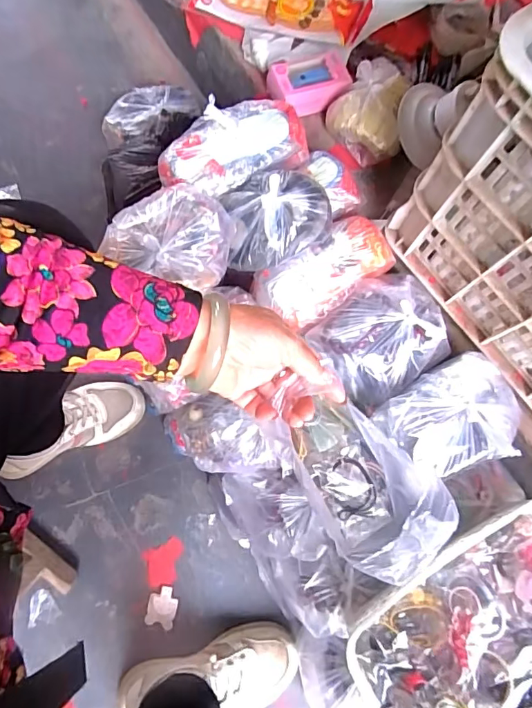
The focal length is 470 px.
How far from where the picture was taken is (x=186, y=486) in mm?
723

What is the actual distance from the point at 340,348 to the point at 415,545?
0.760 feet

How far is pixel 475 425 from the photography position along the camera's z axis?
0.548 metres

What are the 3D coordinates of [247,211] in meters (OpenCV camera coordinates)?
(-0.026, -0.177, 0.568)

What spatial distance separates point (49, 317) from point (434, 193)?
439 millimetres

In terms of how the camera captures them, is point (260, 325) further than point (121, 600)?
No

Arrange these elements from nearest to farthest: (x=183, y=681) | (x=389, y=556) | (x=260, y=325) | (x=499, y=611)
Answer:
(x=260, y=325) → (x=389, y=556) → (x=499, y=611) → (x=183, y=681)

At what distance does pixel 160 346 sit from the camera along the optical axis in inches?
12.32

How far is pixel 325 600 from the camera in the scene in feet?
1.870

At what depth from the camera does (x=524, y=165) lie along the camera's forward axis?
42.1 centimetres

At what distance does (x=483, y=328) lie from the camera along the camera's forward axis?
24.17 inches

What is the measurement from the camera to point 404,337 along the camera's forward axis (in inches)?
22.55

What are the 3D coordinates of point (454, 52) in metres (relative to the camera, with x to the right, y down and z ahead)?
(0.302, -0.495, 0.780)

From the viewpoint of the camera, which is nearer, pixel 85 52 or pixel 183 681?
pixel 183 681

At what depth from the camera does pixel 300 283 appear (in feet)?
1.971

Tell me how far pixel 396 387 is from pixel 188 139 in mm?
409

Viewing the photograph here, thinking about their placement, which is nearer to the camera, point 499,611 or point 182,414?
point 499,611

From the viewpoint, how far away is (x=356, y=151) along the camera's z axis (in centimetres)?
68.0

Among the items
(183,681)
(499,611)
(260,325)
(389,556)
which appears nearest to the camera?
(260,325)

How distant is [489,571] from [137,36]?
1214 mm

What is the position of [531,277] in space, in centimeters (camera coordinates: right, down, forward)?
(26.3, -7.8, 50.0)

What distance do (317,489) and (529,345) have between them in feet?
0.949

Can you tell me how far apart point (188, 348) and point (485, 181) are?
33.9 centimetres
